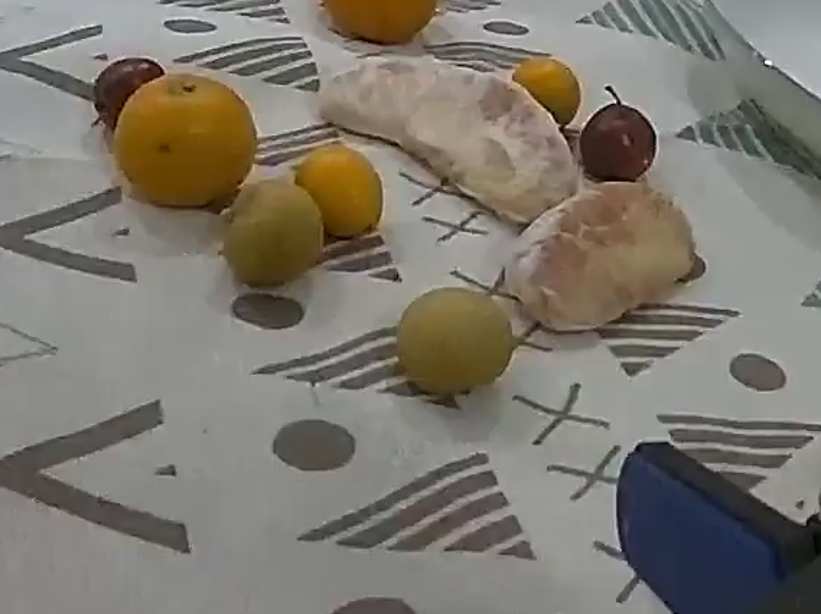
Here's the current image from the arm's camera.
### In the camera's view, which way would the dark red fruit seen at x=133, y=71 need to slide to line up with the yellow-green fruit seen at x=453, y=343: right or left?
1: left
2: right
2

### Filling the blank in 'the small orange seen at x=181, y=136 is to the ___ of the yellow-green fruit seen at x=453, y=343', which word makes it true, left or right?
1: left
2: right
1

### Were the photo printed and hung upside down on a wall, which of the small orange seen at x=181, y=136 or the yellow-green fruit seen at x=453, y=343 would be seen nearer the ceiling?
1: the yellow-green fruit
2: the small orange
1

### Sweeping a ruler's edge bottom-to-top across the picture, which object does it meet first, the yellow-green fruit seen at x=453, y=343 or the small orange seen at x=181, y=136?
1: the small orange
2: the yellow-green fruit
2

